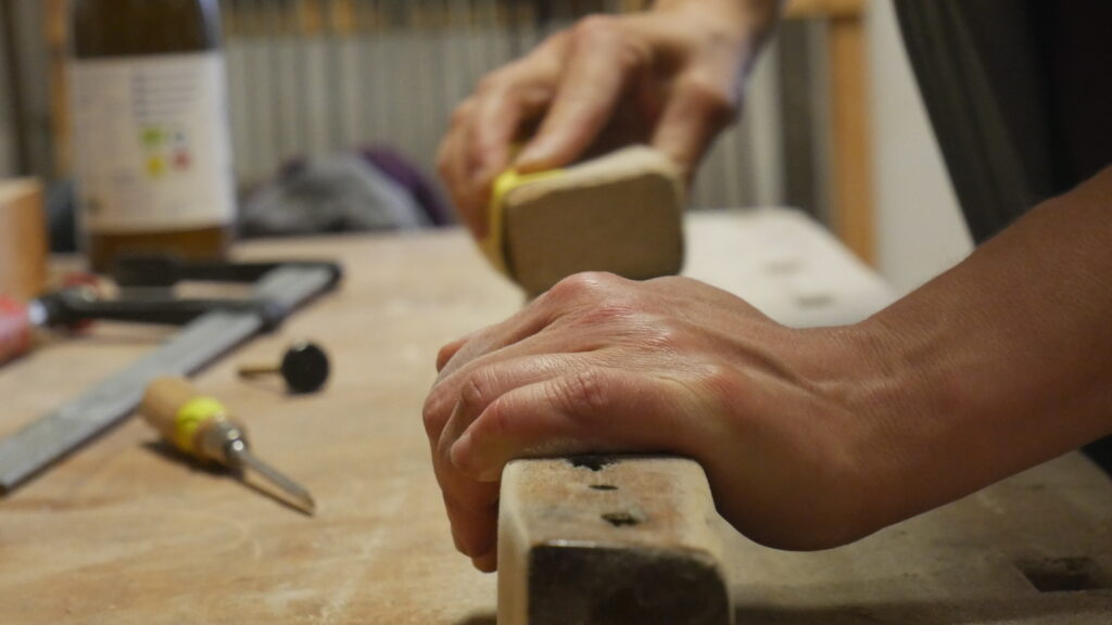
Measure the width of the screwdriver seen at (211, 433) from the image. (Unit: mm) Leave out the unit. 28
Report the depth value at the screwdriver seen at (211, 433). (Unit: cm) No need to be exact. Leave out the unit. 94
